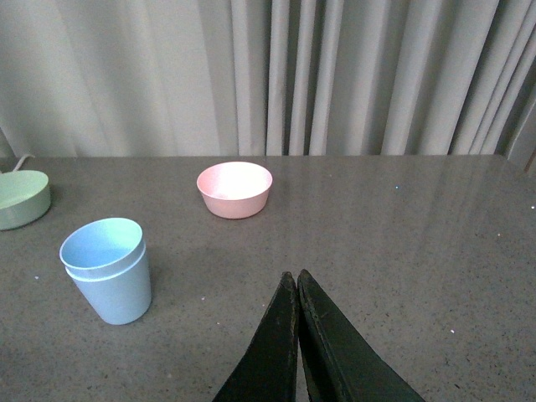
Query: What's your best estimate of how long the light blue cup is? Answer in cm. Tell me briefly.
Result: The length of the light blue cup is about 11.2cm.
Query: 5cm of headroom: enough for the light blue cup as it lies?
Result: No.
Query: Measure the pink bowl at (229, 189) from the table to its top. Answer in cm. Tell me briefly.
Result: As it sits, the pink bowl at (229, 189) is 4.6cm tall.
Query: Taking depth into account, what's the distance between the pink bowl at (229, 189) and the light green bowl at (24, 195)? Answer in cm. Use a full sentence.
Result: The vector from the pink bowl at (229, 189) to the light green bowl at (24, 195) has a length of 34.9cm.
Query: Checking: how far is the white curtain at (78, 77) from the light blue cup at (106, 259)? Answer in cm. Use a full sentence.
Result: The real-world distance between the white curtain at (78, 77) and the light blue cup at (106, 259) is approximately 43.2cm.
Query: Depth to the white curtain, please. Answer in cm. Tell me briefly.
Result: The white curtain appears at a camera distance of 62.5cm.
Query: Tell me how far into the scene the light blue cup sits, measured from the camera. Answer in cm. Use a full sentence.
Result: The z-distance from the camera to the light blue cup is 37.2cm.
